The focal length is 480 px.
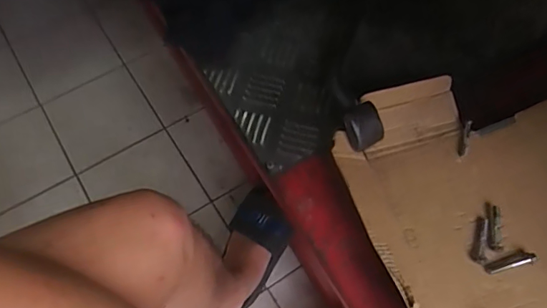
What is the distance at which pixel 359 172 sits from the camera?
16.69 inches

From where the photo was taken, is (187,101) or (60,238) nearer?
(60,238)

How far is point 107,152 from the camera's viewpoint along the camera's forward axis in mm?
962

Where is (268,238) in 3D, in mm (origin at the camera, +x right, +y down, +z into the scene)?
(-8, 138, 785)

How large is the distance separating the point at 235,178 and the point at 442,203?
1.843 feet

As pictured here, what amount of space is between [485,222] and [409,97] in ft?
0.431

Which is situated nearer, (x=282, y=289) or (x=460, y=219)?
(x=460, y=219)

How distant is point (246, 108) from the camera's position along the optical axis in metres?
0.469

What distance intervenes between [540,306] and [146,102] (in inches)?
32.22

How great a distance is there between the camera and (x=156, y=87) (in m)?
1.015

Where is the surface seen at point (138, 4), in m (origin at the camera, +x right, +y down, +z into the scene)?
(-0.302, -0.334, 1.073)

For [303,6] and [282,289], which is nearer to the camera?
[303,6]

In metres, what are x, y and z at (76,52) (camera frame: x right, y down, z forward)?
(-0.433, -0.223, 1.056)

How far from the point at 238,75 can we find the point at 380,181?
0.594 ft

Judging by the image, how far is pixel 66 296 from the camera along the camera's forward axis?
289mm

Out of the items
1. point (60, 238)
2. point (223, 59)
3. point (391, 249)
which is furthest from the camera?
point (223, 59)

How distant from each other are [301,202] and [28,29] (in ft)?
3.088

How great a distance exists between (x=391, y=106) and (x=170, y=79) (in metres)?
0.666

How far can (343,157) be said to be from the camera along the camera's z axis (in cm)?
42.4

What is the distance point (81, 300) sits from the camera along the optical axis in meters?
0.290

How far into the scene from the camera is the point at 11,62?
1.044 m

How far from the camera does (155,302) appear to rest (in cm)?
36.1

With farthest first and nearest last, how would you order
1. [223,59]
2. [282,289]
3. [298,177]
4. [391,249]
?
[282,289]
[223,59]
[298,177]
[391,249]
